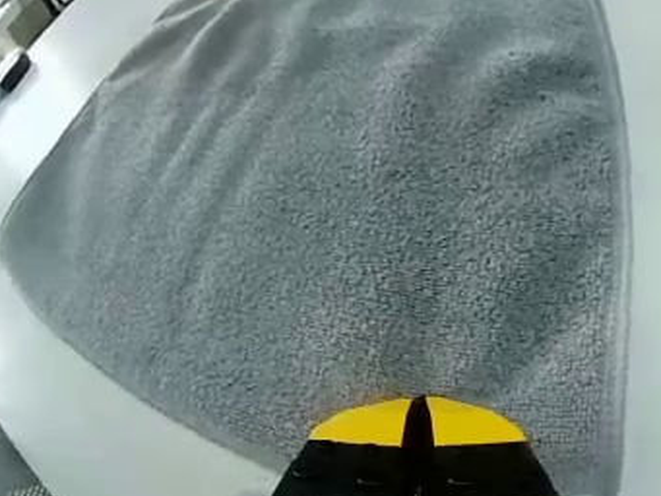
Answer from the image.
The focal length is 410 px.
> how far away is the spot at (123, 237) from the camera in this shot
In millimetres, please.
Depth: 194 mm.
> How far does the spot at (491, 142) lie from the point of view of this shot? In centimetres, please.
15.2 cm.
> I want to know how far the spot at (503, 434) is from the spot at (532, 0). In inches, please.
Roughly 8.8 in in a straight line.
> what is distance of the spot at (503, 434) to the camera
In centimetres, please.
Its depth is about 8.5 cm.
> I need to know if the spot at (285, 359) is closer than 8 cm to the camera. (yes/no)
no
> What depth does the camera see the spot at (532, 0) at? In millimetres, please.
About 184 mm from the camera.
